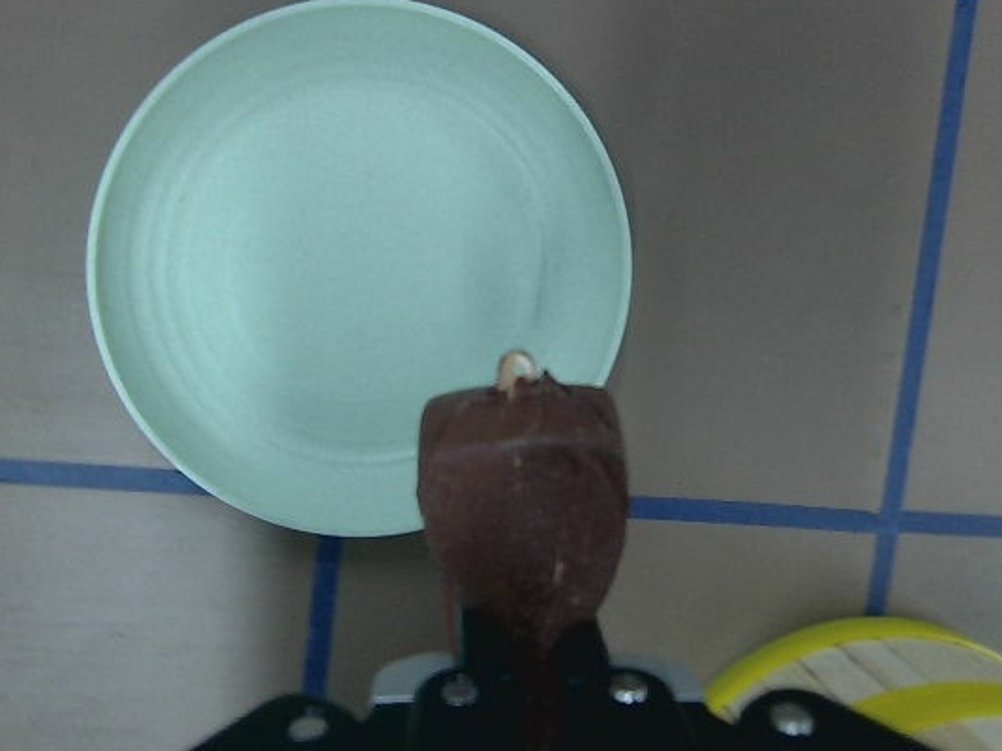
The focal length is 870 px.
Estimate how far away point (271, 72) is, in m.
0.325
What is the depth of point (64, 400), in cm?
33.8
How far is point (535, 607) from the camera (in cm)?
13.0
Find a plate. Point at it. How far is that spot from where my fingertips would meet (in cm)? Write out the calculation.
Where the fingertips would meet: pixel (516, 619), depth ≈ 16.0 cm
Plate: pixel (359, 199), depth ≈ 34.0 cm
Ahead = object depth − fingertip depth = 34.0 − 16.0 = 18.0 cm
Right of the fingertips ≈ -4.8 cm
Down from the fingertips ≈ -9.9 cm
Total distance = √(ahead² + right² + down²) = √(18.0² + (-4.8)² + (-9.9)²) = 21.1 cm
